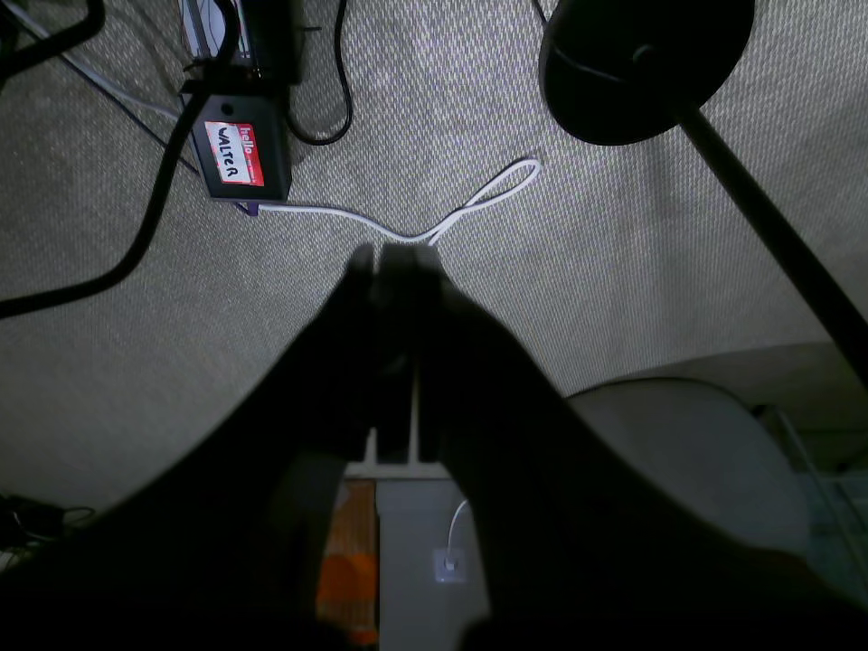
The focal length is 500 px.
**Question:** Would the red label make it through a 7 centimetres-wide passage? Write 1 for yes and 0 for no.
**Answer:** 1

